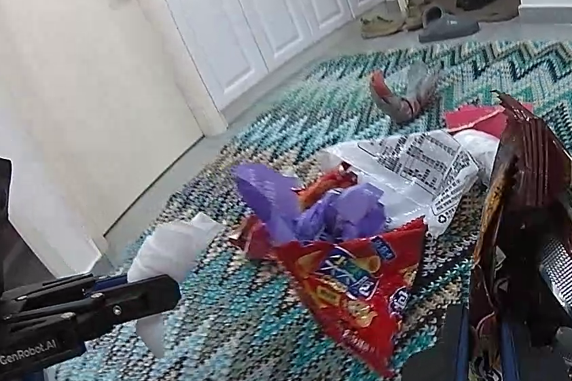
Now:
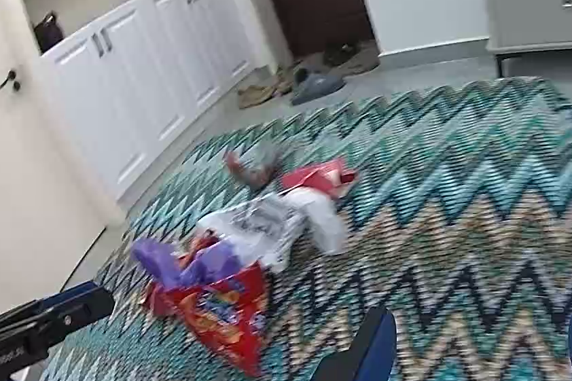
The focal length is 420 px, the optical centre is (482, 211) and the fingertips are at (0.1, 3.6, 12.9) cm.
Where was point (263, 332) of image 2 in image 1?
[404, 314]
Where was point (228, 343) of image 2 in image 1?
[355, 326]
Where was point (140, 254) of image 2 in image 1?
[245, 183]
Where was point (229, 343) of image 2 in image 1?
[357, 326]
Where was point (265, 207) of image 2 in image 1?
[428, 146]
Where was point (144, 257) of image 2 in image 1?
[250, 187]
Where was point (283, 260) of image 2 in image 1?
[446, 221]
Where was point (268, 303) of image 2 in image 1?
[416, 276]
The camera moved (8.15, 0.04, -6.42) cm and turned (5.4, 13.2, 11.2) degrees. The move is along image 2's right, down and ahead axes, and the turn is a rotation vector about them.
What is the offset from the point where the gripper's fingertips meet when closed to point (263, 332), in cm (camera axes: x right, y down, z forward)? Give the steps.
Match in image 1: (404, 314)
Lens distortion: too large to triangulate
Depth ≈ 27.2 cm
Right of the camera ≈ -16.2 cm
Down from the camera ≈ 9.0 cm
Offset = (right, down, depth) − fingertips = (-16.2, 9.0, 27.2) − (0.1, 3.6, 12.9) = (-16.3, 5.4, 14.3) cm
Would the fingertips close on that exact spot? no
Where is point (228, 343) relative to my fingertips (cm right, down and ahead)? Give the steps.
Match in image 1: (355, 326)
Lens distortion: too large to triangulate
Depth ≈ 23.7 cm
Right of the camera ≈ -17.3 cm
Down from the camera ≈ 9.0 cm
Offset = (right, down, depth) − fingertips = (-17.3, 9.0, 23.7) − (0.1, 3.6, 12.9) = (-17.4, 5.4, 10.8) cm
Would the fingertips close on that exact spot? no
